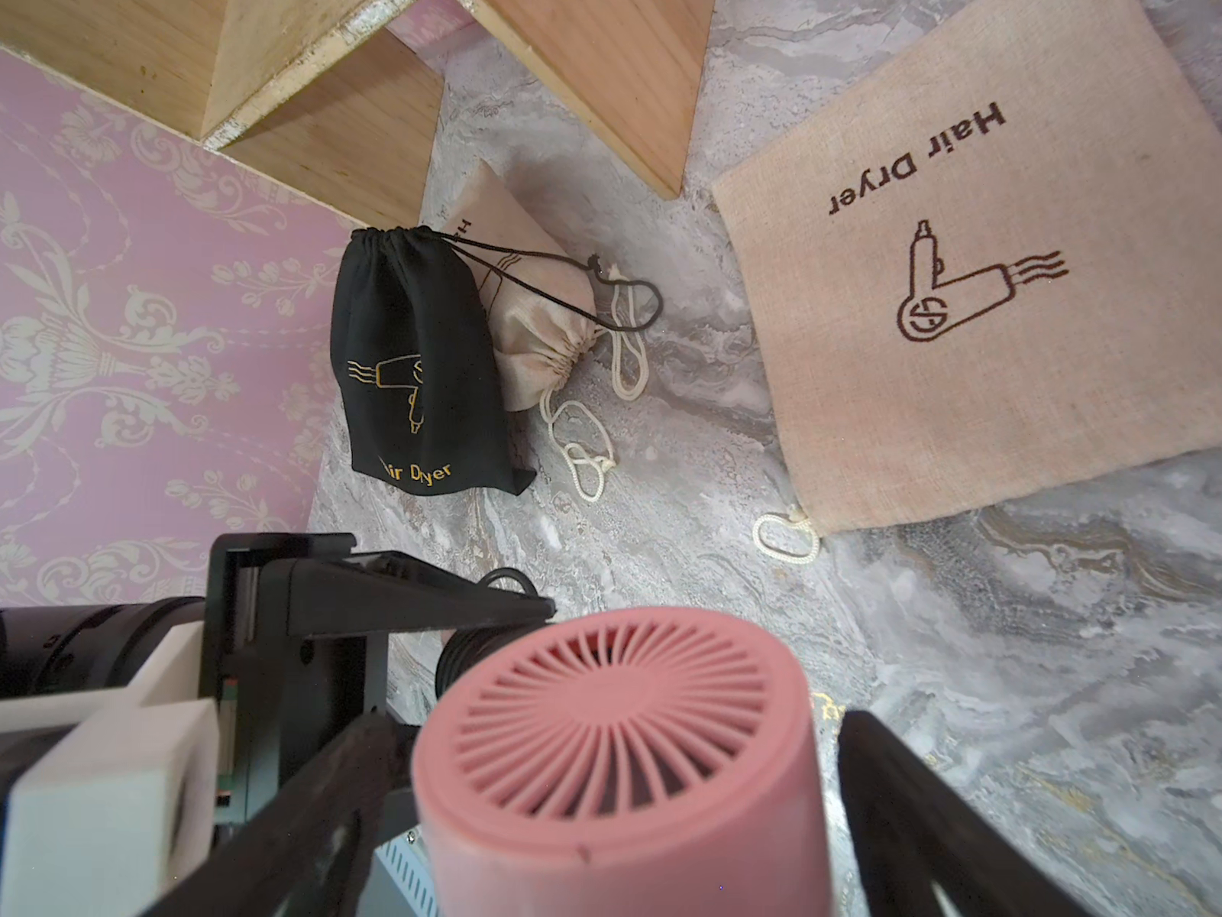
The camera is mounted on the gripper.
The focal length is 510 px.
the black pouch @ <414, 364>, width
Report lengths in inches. Somewhere near 5.1 in.
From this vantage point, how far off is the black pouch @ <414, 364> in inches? About 16.6 in from the camera.
